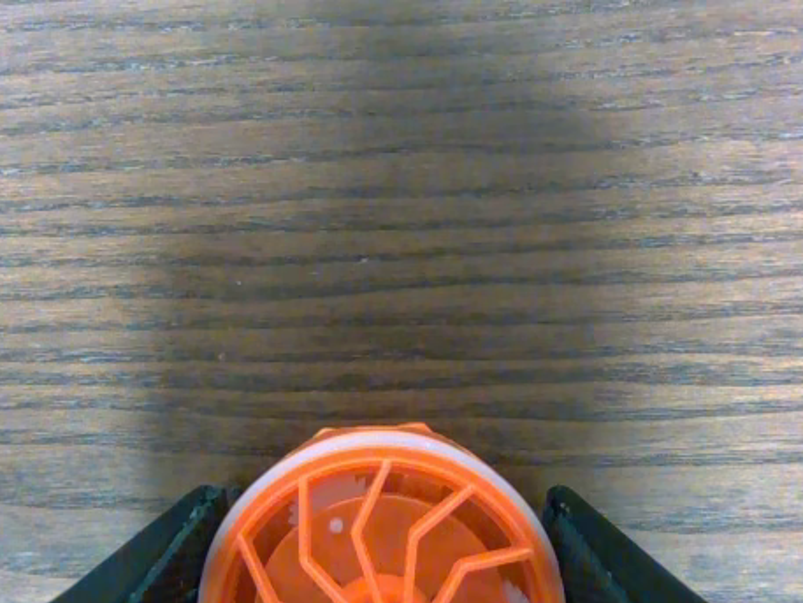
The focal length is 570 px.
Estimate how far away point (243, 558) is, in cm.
7.8
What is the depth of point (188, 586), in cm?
7.9
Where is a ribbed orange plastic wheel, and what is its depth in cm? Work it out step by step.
Pixel: (382, 537)
Opposite edges: (220, 528), (540, 528)
Size in pixels = 540 − 220 = 320 px
Real size ≈ 4.4 cm
Depth = focal length × real size ÷ size in pixels = 570 × 4.4 ÷ 320 = 7.8 cm
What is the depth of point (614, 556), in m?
0.07
